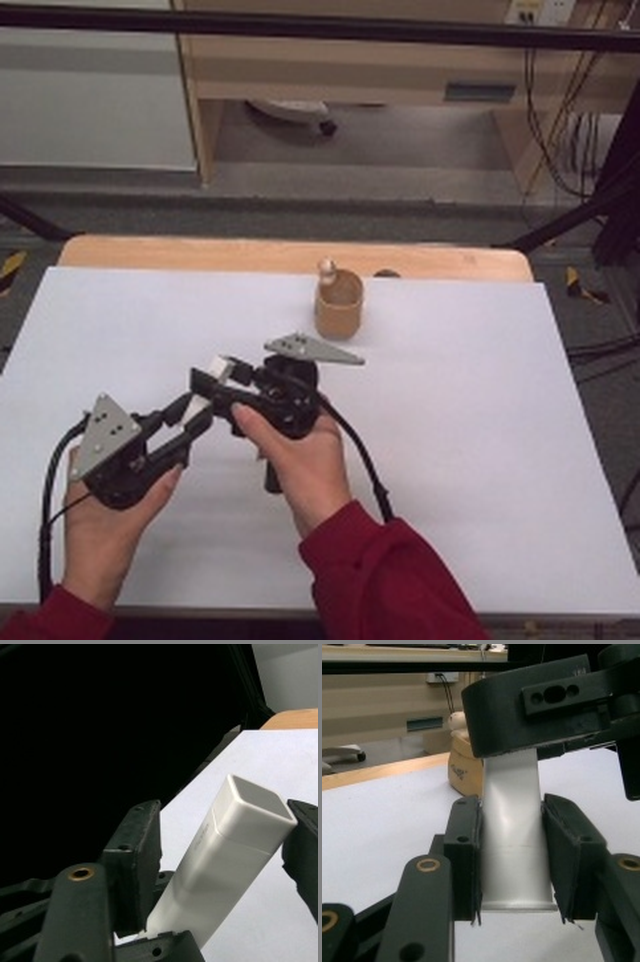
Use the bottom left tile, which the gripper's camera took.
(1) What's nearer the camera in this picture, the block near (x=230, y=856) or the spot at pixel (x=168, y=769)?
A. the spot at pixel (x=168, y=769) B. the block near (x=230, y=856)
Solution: B
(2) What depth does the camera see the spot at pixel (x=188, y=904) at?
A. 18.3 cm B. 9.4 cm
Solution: B
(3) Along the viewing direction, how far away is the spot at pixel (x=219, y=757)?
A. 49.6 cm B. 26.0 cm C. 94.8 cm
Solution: A
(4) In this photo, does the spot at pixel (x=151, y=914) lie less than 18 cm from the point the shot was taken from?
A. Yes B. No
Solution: A
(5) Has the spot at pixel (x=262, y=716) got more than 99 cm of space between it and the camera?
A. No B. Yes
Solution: B
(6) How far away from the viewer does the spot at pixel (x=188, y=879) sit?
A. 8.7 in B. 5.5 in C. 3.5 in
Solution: C
